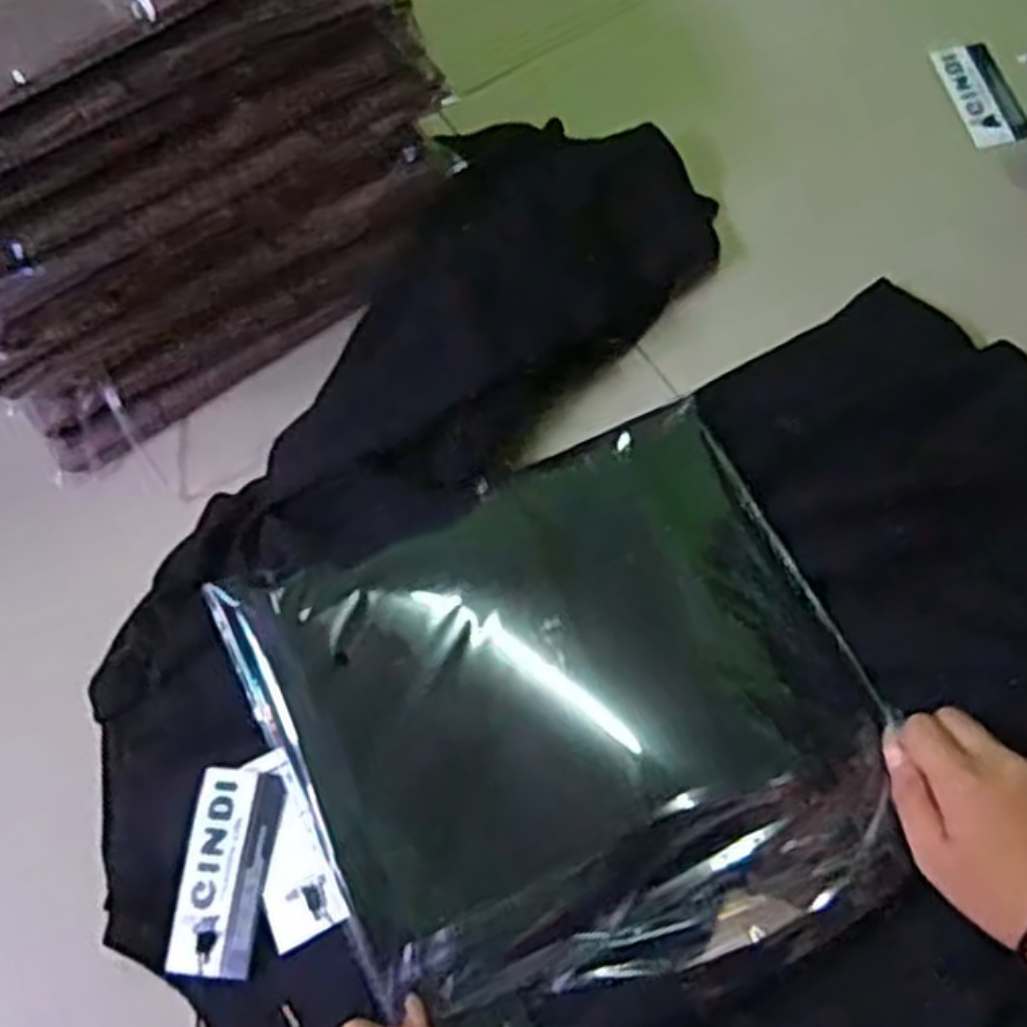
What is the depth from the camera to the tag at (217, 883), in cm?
49.8
